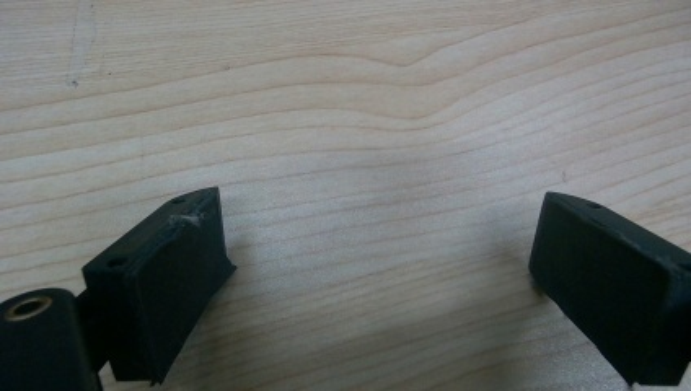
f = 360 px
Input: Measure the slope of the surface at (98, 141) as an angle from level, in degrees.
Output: 0 degrees
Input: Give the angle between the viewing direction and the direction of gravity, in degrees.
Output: 26 degrees
